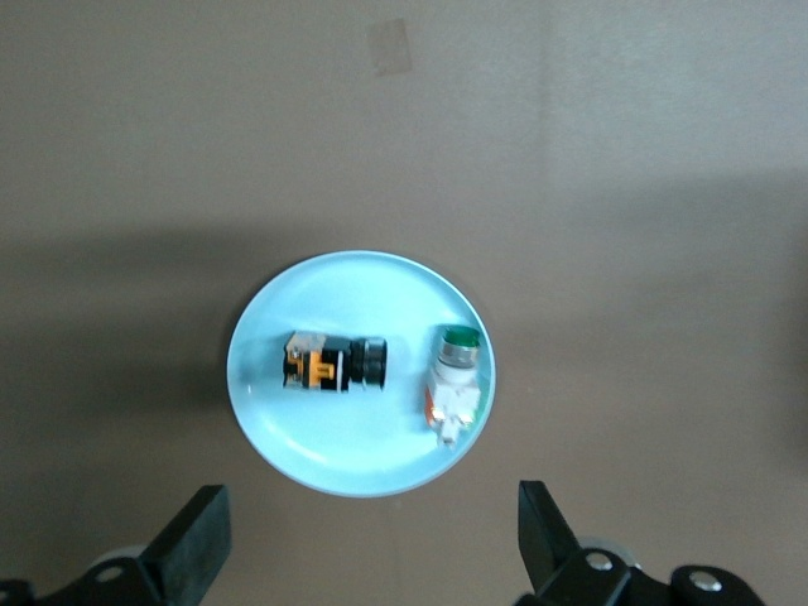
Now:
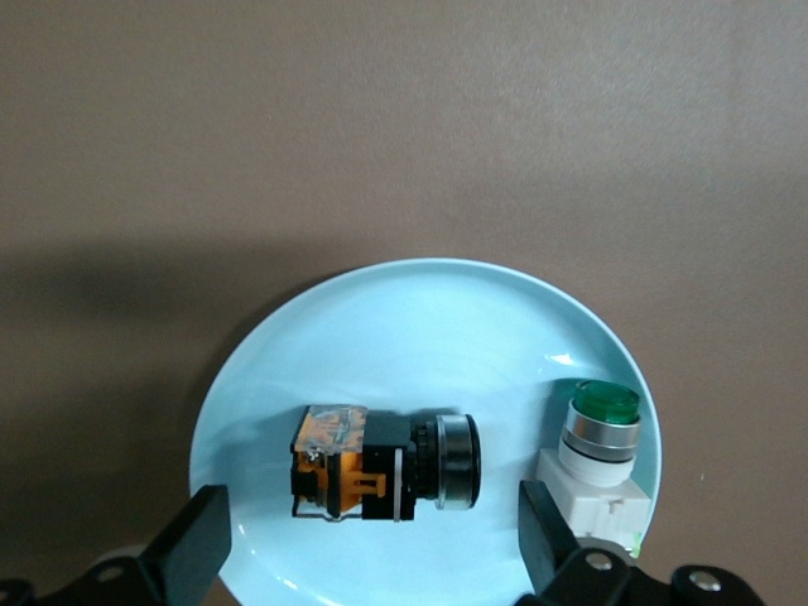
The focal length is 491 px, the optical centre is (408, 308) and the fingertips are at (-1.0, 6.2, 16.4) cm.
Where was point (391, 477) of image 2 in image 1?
[336, 366]
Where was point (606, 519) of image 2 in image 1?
[454, 399]
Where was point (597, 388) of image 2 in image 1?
[457, 329]
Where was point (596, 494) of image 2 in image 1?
[450, 385]
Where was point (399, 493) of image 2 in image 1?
[340, 376]
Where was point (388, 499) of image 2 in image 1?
[334, 379]
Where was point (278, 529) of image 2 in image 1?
[274, 400]
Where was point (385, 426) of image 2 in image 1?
[337, 341]
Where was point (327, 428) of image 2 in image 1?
[304, 340]
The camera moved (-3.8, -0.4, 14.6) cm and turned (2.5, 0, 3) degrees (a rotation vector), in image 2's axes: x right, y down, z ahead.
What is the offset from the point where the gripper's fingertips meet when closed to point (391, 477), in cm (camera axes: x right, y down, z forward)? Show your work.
Same point in image 1: (336, 366)
Lens distortion: small
Without the rotation = (336, 366) rotated by (-2.5, 0, -3) degrees = (339, 392)
Disparity in y = 392 - 477 = -85 px
Pixels from centre = 392 - 308 = 84 px
Depth = (focal length × move down - pixels from centre × move ahead) / disparity = (491 × (-0.4) - 84 × 14.6) / (-85) = (-196.4 - 1226.4) / (-85) = -1422.8 / (-85) = 16.7 cm
Right of the camera = (x - centre x) × depth / focal length = (391 - 408) × 16.7 / 491 = -0.6 cm
Down from the camera = (y - centre y) × depth / focal length = (477 - 308) × 16.7 / 491 = 5.7 cm
Offset = (right, down, depth) - fingertips = (-0.6, 5.7, 16.7) - (-1.0, 6.2, 16.4) = (0.4, -0.5, 0.3) cm
Between the fingers? yes
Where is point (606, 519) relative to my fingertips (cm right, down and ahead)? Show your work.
Same point in image 1: (454, 399)
Lens distortion: small
Without the rotation = (454, 399) rotated by (-2.5, 0, -3) degrees = (460, 419)
Disparity in x = 460 - 606 = -146 px
Pixels from centre = 460 - 408 = 52 px
Depth = (focal length × move right - pixels from centre × move ahead) / disparity = (491 × (-3.8) - 52 × 14.6) / (-146) = (-1865.8 - 759.2) / (-146) = -2625 / (-146) = 18.0 cm
Right of the camera ≈ 7.4 cm
Down from the camera ≈ 7.8 cm
Offset = (right, down, depth) - fingertips = (7.4, 7.8, 18.0) - (-1.0, 6.2, 16.4) = (8.4, 1.6, 1.6) cm
Between the fingers? no
